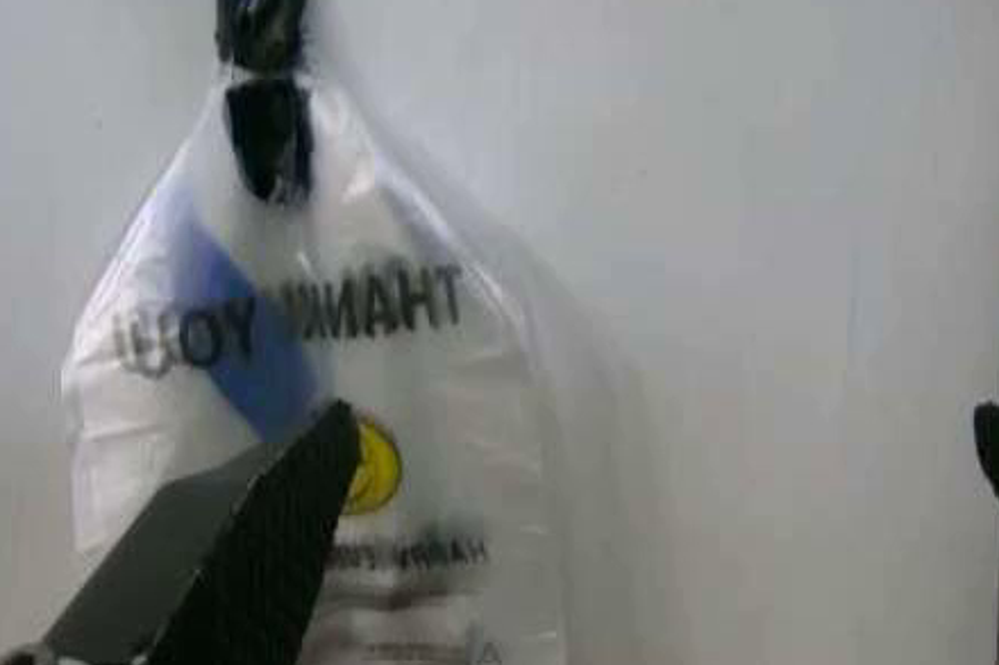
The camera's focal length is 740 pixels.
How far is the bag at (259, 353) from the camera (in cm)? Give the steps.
True size ≈ 30.0 cm
Endpoints: (64, 372), (529, 329)
Size in the image = sqrt((529 - 64)^2 + (372 - 329)^2) = 467 px
Distance from the camera = focal length * true size / size in the image = 740 * 30.0 / 467 = 47.5 cm
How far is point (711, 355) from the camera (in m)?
0.53
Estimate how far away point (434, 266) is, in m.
0.48
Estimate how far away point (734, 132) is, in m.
0.50
